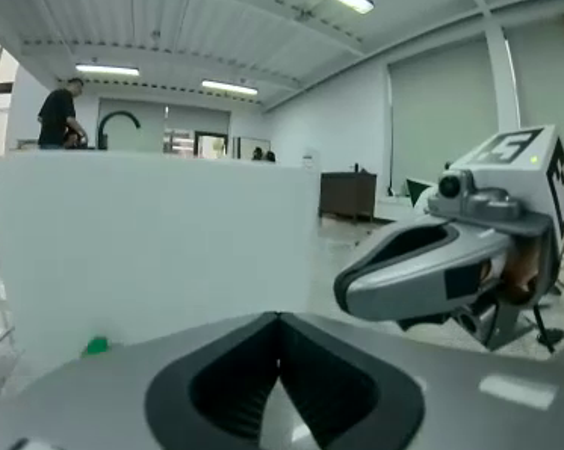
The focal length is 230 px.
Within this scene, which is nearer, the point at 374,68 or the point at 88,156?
the point at 88,156

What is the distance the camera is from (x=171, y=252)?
429 mm

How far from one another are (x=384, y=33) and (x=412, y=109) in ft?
3.81

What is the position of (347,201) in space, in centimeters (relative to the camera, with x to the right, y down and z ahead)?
(90.1, -31.9, 307.1)

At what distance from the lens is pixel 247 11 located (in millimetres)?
2174

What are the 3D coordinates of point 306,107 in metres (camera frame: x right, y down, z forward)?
(0.499, -2.378, 4.252)

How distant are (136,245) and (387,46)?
3658 mm

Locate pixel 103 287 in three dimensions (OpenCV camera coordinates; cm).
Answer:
(-34.1, 12.7, 36.7)

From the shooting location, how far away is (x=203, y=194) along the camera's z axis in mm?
438

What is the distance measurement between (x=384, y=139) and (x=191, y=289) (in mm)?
3271

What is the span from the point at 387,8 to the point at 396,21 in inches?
11.95

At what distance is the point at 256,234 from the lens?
52.3 cm

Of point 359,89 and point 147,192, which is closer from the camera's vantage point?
point 147,192

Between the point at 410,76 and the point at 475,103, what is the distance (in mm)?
1025

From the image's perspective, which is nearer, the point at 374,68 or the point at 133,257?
the point at 133,257

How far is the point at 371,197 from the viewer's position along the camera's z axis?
3110 millimetres

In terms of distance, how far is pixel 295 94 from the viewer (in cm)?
446.8

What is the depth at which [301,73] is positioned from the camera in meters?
3.88

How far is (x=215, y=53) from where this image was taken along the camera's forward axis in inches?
125.16

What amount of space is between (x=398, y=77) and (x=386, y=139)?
0.96 m

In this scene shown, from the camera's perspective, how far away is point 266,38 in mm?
2783
